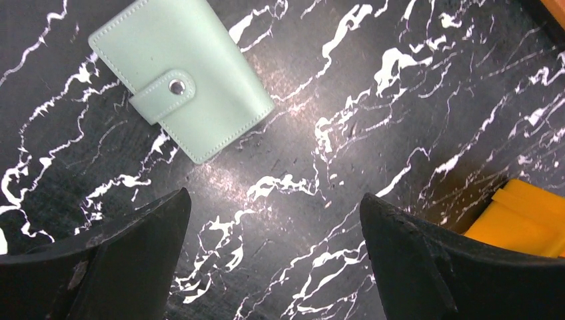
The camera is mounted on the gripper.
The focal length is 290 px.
Measured along the approach axis, the fingertips are short of the orange bin at column 520, row 223 by 55 millimetres.
The distance separating the card holder at column 163, row 45 from the fingertips is 119 millimetres.
Relative to my fingers, the orange bin at column 520, row 223 is on my right.
